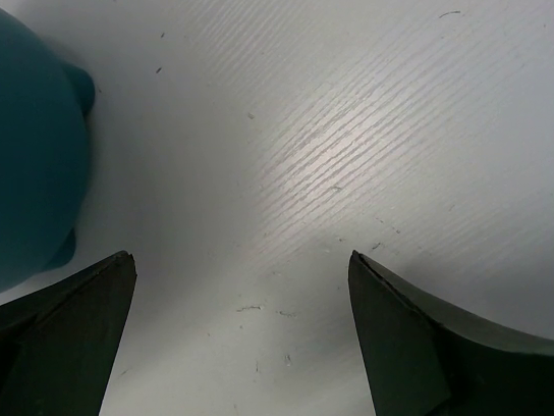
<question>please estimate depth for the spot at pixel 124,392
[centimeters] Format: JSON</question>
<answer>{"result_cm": 27.6}</answer>
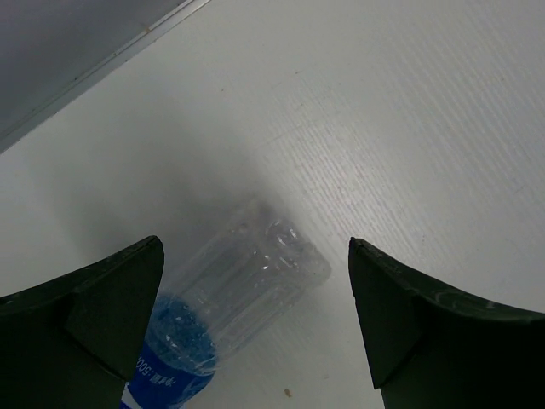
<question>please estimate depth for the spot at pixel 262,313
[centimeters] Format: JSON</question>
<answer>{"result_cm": 23.1}</answer>
